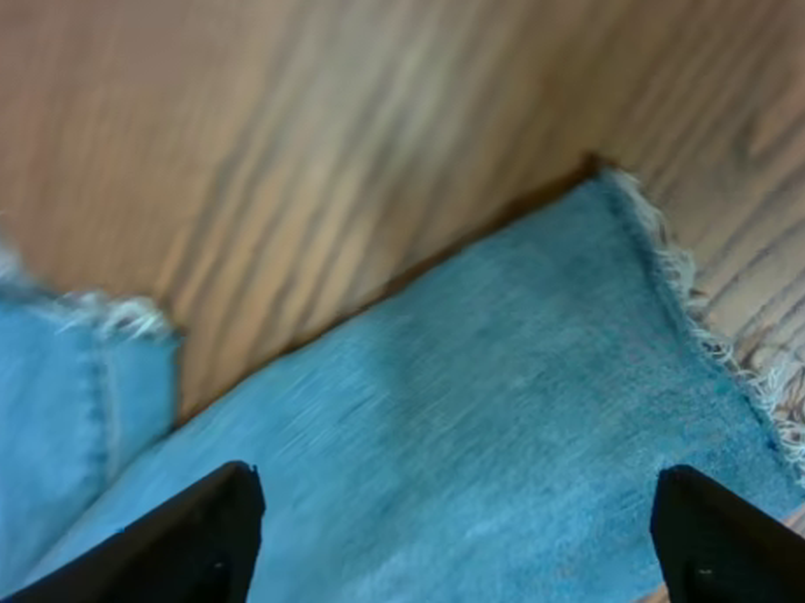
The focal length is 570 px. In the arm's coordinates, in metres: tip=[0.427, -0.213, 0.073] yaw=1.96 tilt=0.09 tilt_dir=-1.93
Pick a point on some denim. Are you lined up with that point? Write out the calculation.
Denim: at (458, 437)
Going straight down, the gripper lands at: (475, 305)
Offset right in the picture ≈ -0.005 m
Offset up in the picture ≈ -0.048 m
Picture right, in the arm's axes = (cos(yaw), sin(yaw)) = (cos(1.96), sin(1.96)) = (-0.379, 0.925)
Picture up, in the arm's axes = (-sin(yaw), cos(yaw)) = (-0.925, -0.379)
Move = offset right × picture right + offset up × picture up = -0.005 × (-0.379, 0.925) + (-0.048) × (-0.925, -0.379) = (0.046, 0.014) m
New position = tip + move = (0.427, -0.213) + (0.046, 0.014) = (0.473, -0.199) m
Distance to move = √(0.046² + 0.014²) = 0.048 m
Lined up (within 0.02 m)? 0.048 ≥ 0.02, so no
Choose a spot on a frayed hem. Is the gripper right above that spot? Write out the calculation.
Frayed hem: at (779, 384)
Going straight down, the gripper lands at: (475, 305)
Offset right in the picture ≈ 0.092 m
Offset up in the picture ≈ -0.023 m
Picture right, in the arm's axes = (cos(yaw), sin(yaw)) = (cos(1.96), sin(1.96)) = (-0.379, 0.925)
Picture up, in the arm's axes = (-sin(yaw), cos(yaw)) = (-0.925, -0.379)
Move = offset right × picture right + offset up × picture up = 0.092 × (-0.379, 0.925) + (-0.023) × (-0.925, -0.379) = (-0.014, 0.094) m
New position = tip + move = (0.427, -0.213) + (-0.014, 0.094) = (0.413, -0.119) m
Distance to move = √((-0.014)² + 0.094²) = 0.095 m
Lined up (within 0.02 m)? 0.095 ≥ 0.02, so no
